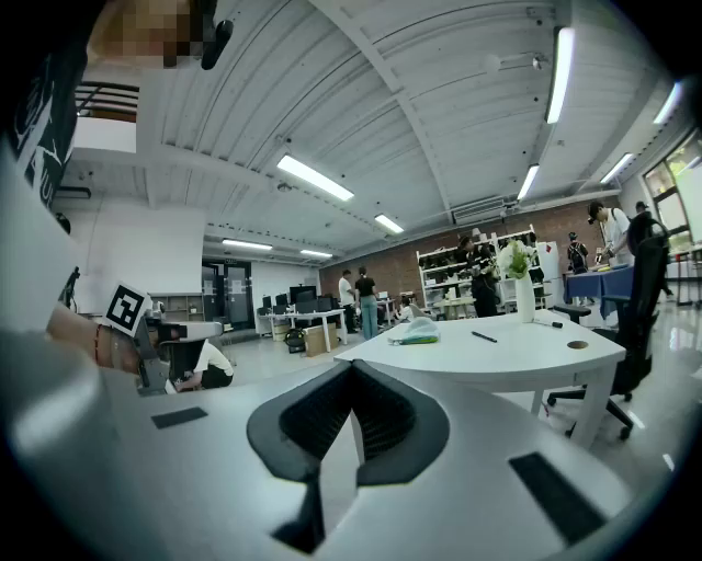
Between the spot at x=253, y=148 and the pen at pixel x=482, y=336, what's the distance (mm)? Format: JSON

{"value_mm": 2674}

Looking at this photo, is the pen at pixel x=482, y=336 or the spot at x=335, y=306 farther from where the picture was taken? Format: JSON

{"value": "spot at x=335, y=306"}

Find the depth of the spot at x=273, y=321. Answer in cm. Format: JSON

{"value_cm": 451.1}

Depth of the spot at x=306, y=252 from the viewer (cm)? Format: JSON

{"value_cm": 500.2}

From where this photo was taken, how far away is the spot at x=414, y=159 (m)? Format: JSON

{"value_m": 2.109}

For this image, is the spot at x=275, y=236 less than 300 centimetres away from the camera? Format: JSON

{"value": false}

